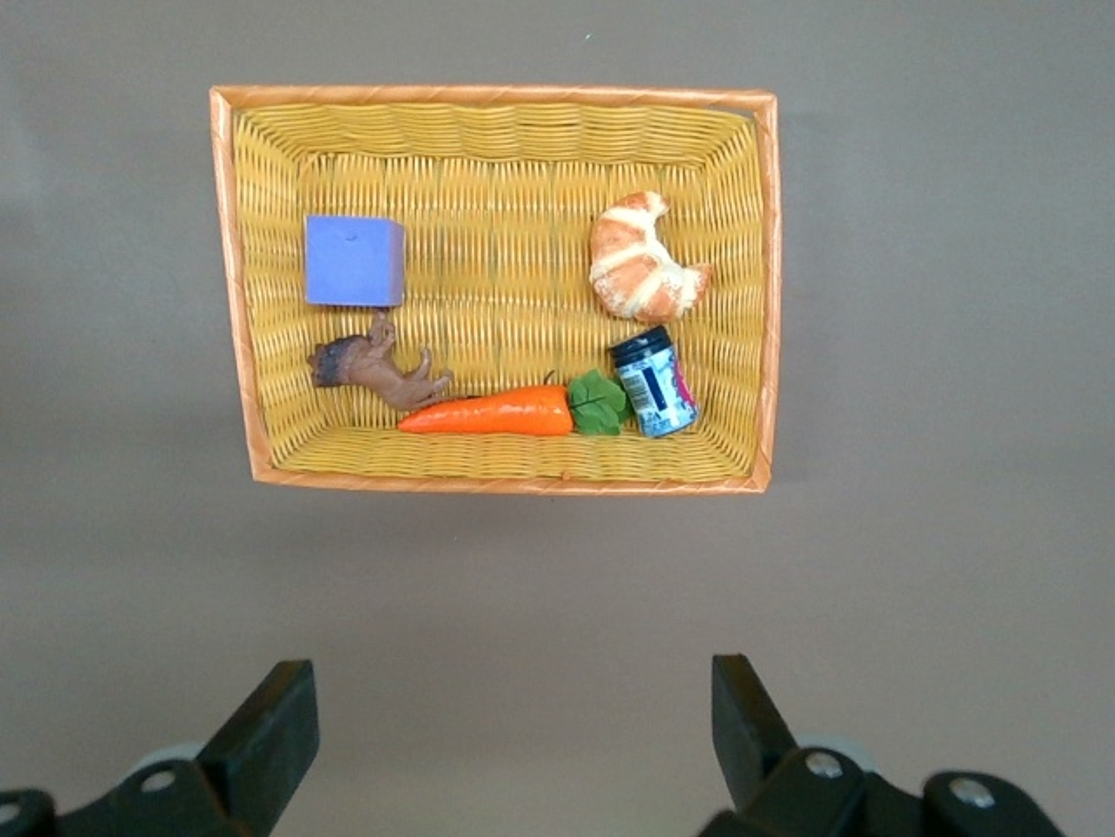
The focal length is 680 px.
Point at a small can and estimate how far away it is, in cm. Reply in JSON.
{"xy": [645, 358], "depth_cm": 50.6}
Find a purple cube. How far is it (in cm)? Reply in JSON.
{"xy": [354, 253], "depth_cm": 47.9}
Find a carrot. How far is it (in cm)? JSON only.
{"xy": [535, 410], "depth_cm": 52.3}
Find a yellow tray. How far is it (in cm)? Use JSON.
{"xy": [497, 178], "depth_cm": 52.4}
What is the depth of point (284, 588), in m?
0.589
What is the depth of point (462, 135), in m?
0.493
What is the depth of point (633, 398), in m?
0.518
